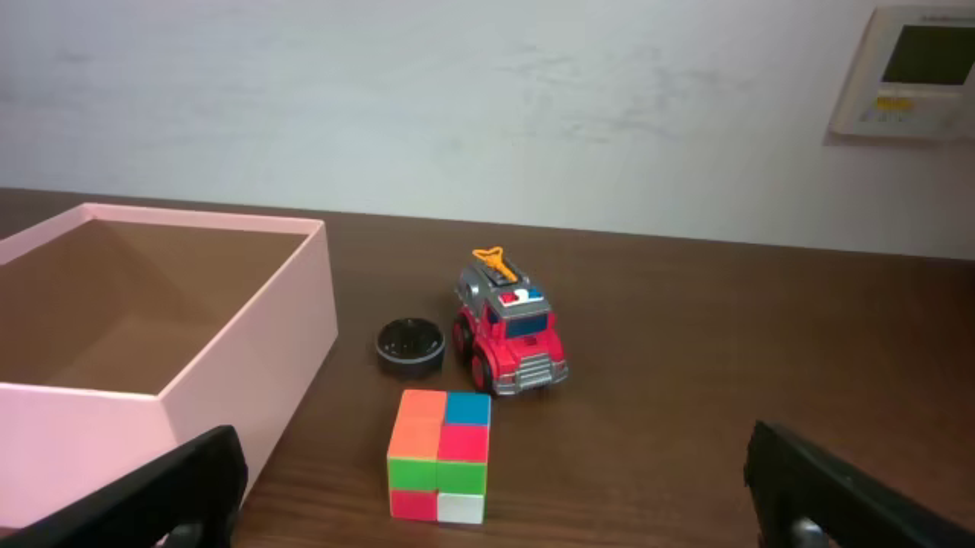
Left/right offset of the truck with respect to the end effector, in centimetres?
Right by 1.5 centimetres

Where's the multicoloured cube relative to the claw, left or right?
Left

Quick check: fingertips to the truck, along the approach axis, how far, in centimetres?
22.2 centimetres

